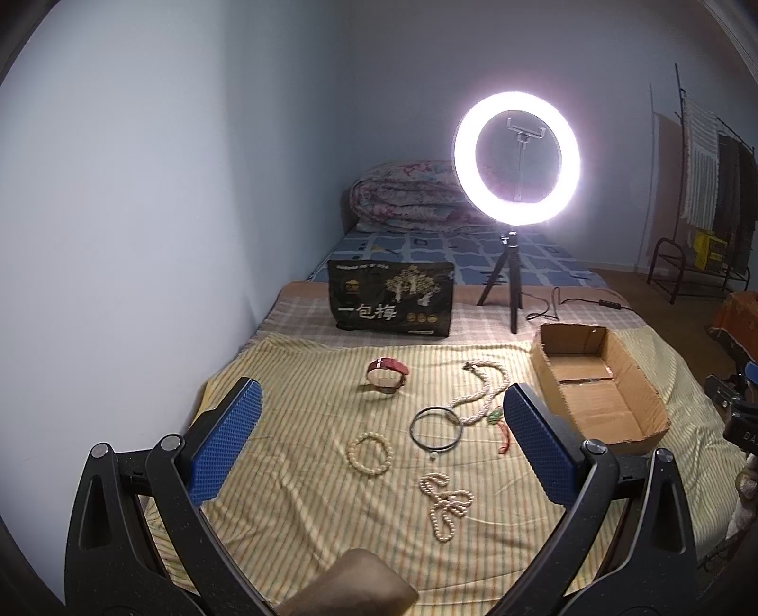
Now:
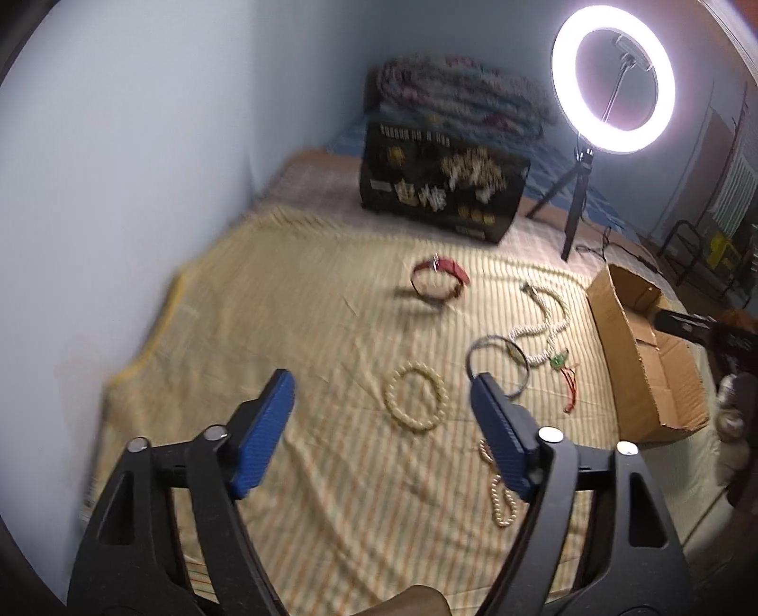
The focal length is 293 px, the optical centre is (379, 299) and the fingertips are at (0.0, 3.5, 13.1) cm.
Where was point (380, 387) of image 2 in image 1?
[345, 450]
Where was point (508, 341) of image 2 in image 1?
[446, 409]
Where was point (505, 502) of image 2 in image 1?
[444, 523]
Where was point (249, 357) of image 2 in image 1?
[257, 436]
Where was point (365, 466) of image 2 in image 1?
[333, 498]
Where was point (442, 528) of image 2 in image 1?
[391, 540]
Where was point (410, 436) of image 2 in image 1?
[366, 479]
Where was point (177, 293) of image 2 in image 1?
[205, 398]
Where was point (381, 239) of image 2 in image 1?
[348, 350]
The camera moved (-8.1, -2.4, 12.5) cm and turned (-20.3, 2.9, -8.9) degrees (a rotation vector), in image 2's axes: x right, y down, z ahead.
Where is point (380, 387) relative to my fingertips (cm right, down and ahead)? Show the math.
In image 1: (345, 450)
Lens distortion: too large to triangulate
Depth by eye ~ 24.8 cm
Right of the camera ~ 0.1 cm
Down from the camera ~ 7.8 cm
From the fingertips = (right, down, depth) - fingertips = (0.1, 7.8, 24.8) - (0.0, 3.5, 13.1) = (0.1, 4.3, 11.7) cm
Between the fingers? no
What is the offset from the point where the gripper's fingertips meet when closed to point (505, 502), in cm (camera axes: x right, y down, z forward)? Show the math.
In image 1: (444, 523)
Lens distortion: too large to triangulate
Depth by eye ~ 18.5 cm
Right of the camera ~ 10.6 cm
Down from the camera ~ 17.2 cm
From the fingertips = (right, down, depth) - fingertips = (10.6, 17.2, 18.5) - (0.0, 3.5, 13.1) = (10.6, 13.7, 5.4) cm
Between the fingers? no
